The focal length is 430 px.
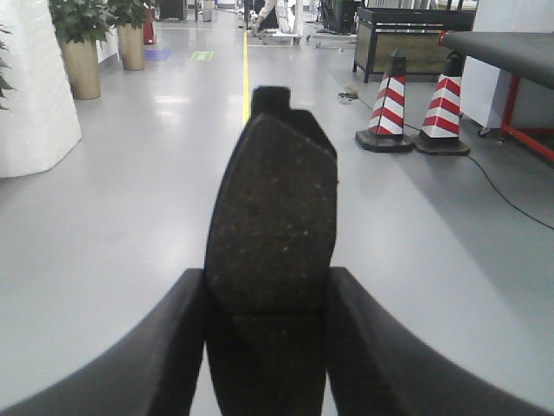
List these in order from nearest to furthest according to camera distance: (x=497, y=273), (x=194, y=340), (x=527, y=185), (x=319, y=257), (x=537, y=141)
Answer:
1. (x=194, y=340)
2. (x=319, y=257)
3. (x=497, y=273)
4. (x=527, y=185)
5. (x=537, y=141)

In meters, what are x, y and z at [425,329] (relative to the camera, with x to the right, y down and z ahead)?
(0.544, 0.484, 1.481)

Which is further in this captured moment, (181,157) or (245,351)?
(181,157)

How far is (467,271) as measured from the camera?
1.785 metres

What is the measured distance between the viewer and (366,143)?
118.04 inches

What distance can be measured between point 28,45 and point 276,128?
263.0 cm

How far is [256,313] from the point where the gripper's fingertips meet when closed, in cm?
4.7

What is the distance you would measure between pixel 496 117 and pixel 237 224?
3.543 m

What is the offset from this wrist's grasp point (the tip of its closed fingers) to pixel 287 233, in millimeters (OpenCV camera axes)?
(7, -14, 39)

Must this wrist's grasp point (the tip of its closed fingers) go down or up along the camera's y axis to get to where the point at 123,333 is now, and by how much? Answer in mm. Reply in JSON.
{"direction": "down", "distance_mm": 448}

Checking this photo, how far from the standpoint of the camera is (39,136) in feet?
8.114

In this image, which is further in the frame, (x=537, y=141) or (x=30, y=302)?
(x=537, y=141)

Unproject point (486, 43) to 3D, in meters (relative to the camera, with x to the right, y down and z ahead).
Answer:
(1.190, -0.794, 2.343)

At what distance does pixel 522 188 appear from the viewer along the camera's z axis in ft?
8.227

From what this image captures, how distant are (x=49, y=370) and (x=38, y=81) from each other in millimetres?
1747

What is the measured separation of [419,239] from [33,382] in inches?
63.35

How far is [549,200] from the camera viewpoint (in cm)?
237.5

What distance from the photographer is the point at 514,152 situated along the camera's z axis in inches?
119.47

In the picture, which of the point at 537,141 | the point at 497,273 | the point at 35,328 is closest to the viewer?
the point at 35,328

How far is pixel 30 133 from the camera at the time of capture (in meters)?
2.431

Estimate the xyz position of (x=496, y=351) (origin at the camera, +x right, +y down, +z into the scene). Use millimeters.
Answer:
(747, 530, 1404)

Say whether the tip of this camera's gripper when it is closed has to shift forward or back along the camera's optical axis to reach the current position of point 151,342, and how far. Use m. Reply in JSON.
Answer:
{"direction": "back", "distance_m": 0.041}

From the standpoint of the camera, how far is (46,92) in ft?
8.278

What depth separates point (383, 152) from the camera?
296.3 cm

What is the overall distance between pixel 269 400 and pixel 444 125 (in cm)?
309.9

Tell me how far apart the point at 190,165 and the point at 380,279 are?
1433mm

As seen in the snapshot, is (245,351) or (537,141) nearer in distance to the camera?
(245,351)
